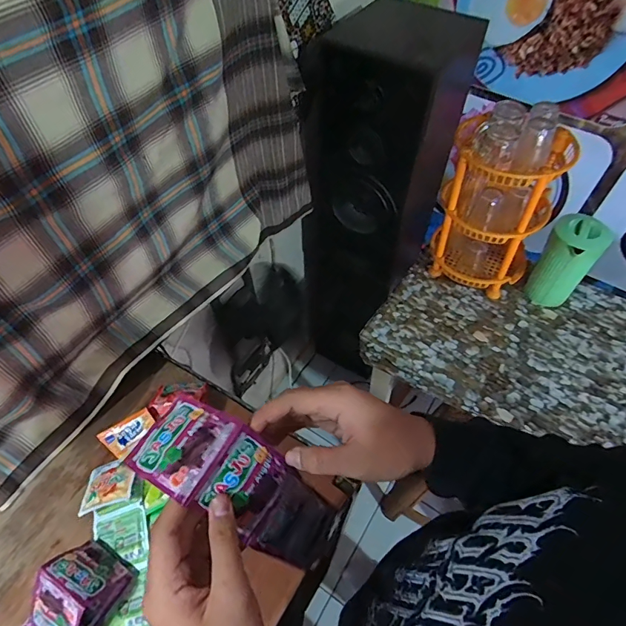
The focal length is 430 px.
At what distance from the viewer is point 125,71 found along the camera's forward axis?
0.491 metres

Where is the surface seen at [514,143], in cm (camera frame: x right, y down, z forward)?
(36.4, -30.6, 77.5)

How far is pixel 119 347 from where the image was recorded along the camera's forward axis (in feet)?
2.162

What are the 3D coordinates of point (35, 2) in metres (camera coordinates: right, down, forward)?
(-0.246, -0.276, 0.381)

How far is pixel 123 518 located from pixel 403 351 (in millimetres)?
606

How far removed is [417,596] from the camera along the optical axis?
345 mm

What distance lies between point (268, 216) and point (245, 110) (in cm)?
21.1

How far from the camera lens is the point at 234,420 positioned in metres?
0.345

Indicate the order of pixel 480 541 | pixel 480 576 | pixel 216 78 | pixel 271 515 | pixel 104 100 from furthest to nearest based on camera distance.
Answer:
pixel 216 78 → pixel 104 100 → pixel 271 515 → pixel 480 541 → pixel 480 576

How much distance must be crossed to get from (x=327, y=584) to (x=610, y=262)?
1308 mm

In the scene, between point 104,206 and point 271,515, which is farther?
point 104,206

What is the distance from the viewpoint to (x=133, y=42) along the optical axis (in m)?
0.481

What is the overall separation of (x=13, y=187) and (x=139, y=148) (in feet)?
0.536

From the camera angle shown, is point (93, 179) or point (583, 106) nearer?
point (93, 179)

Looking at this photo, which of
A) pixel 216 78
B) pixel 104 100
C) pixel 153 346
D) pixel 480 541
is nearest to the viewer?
pixel 480 541

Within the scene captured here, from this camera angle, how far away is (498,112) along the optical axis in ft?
2.823

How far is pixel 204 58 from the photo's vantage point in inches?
22.62

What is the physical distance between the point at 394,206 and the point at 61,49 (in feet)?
2.489

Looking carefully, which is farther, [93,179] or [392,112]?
[392,112]

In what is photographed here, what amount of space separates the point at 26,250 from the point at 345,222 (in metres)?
0.844

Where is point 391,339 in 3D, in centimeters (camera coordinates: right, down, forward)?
(17.6, 5.9, 95.4)

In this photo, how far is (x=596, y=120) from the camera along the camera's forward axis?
110.5 centimetres

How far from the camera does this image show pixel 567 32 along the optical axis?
1.021m
